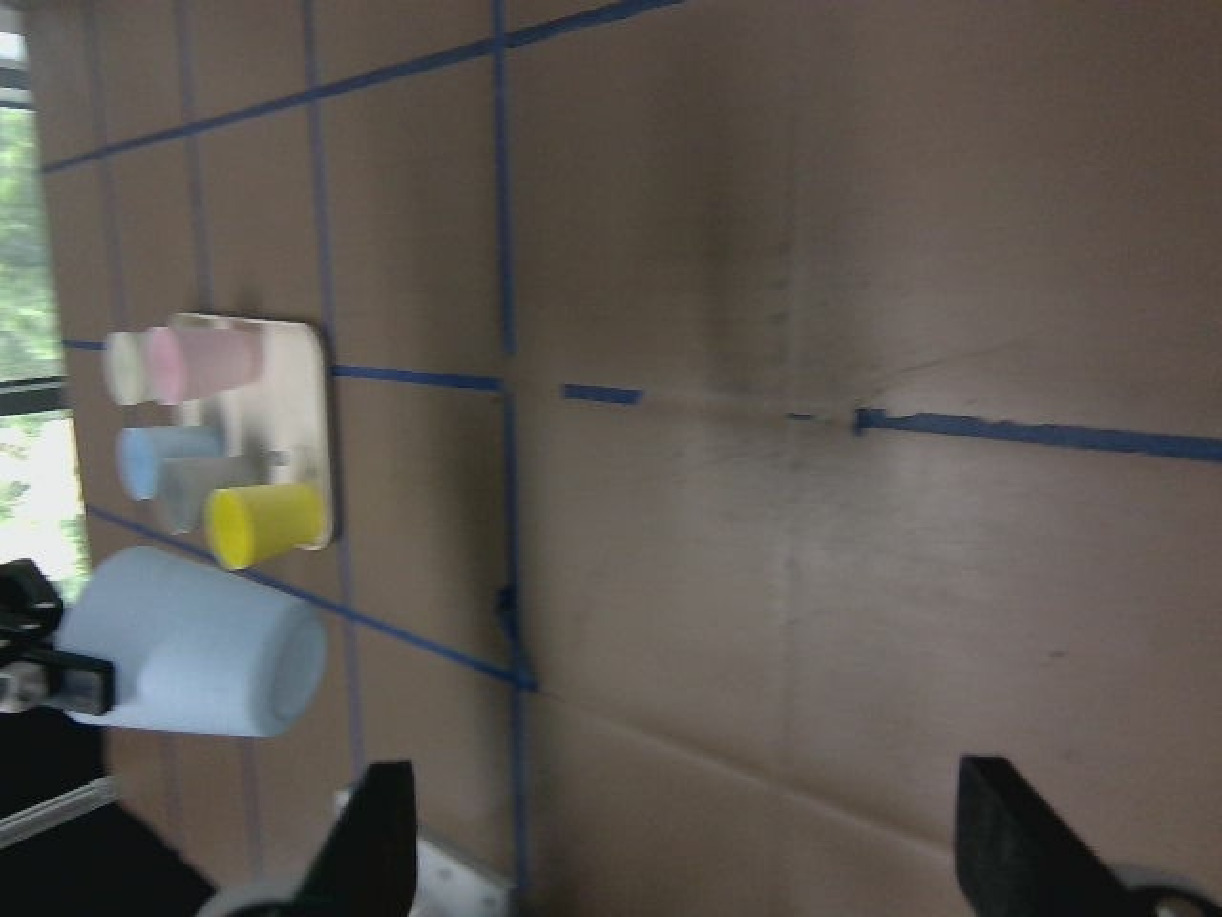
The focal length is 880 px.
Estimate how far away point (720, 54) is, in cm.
49.8
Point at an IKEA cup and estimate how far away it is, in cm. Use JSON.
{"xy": [188, 478], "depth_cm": 88.6}
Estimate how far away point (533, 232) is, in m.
0.617
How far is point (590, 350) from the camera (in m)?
0.603
